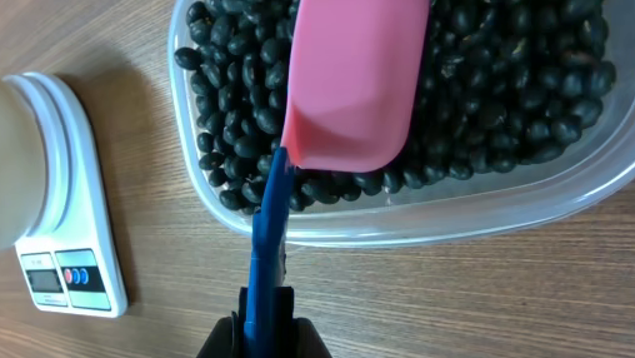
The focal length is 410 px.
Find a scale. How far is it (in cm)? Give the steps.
Pixel: (64, 248)
Endpoints: (29, 73), (79, 313)
Size in pixels = √((79 − 29)² + (313 − 73)²) = 245 px
Actual size ≈ 21.1 cm
Depth = focal length × actual size ÷ size in pixels = 410 × 21.1 ÷ 245 = 35.3 cm
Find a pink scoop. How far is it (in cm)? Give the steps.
Pixel: (364, 6)
Endpoints: (292, 56), (418, 76)
Size in pixels = √((418 − 292)² + (76 − 56)²) = 128 px
Actual size ≈ 4.1 cm
Depth = focal length × actual size ÷ size in pixels = 410 × 4.1 ÷ 128 = 13.1 cm
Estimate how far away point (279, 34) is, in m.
0.15
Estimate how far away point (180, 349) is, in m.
0.31
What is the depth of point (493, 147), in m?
0.14
